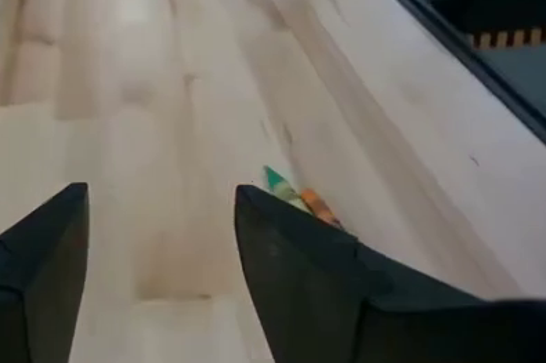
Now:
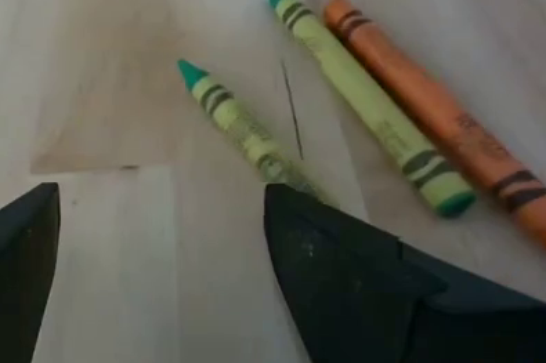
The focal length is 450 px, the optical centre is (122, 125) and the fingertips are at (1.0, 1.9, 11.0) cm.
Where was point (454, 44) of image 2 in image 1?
[387, 223]
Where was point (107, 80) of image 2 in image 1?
[175, 231]
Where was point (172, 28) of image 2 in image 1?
[213, 194]
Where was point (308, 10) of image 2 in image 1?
[297, 194]
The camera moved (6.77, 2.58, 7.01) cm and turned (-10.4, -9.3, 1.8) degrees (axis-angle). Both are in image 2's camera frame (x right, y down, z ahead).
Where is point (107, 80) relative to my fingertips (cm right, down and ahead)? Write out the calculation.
Same point in image 1: (175, 231)
Lens distortion: small
Corrected for the turn = (175, 231) rotated by (10.4, 9.3, -1.8) degrees = (251, 146)
Disparity in x = 251 - 107 = 144 px
Pixels from centre = 251 - 122 = 129 px
Depth = (focal length * move right - pixels from centre * move ahead) / disparity = (450 * 6.77 - 129 * 7.01) / 144 = (3046.5 - 904.29) / 144 = 2142.21 / 144 = 14.9 cm
Right of the camera = (x - centre x) * depth / focal length = (107 - 122) * 14.9 / 450 = -0.5 cm
Down from the camera = (y - centre y) * depth / focal length = (80 - 125) * 14.9 / 450 = -1.5 cm
From the fingertips = (right, down, depth) - fingertips = (-0.5, -1.5, 14.9) - (1.0, 1.9, 11.0) = (-1.5, -3.4, 3.9) cm
Would closing now pinch that exact spot? no
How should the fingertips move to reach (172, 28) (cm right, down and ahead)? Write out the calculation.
Same point in image 1: (213, 194)
Lens distortion: small
Corrected for the turn = (213, 194) rotated by (10.4, 9.3, -1.8) degrees = (292, 109)
Disparity in x = 292 - 172 = 120 px
Pixels from centre = 292 - 122 = 170 px
Depth = (focal length * move right - pixels from centre * move ahead) / disparity = (450 * 6.77 - 170 * 7.01) / 120 = (3046.5 - 1191.7) / 120 = 1854.8 / 120 = 15.5 cm
Right of the camera = (x - centre x) * depth / focal length = (172 - 122) * 15.5 / 450 = 1.7 cm
Down from the camera = (y - centre y) * depth / focal length = (28 - 125) * 15.5 / 450 = -3.3 cm
From the fingertips = (right, down, depth) - fingertips = (1.7, -3.3, 15.5) - (1.0, 1.9, 11.0) = (0.7, -5.2, 4.5) cm
Would closing now pinch that exact spot? no
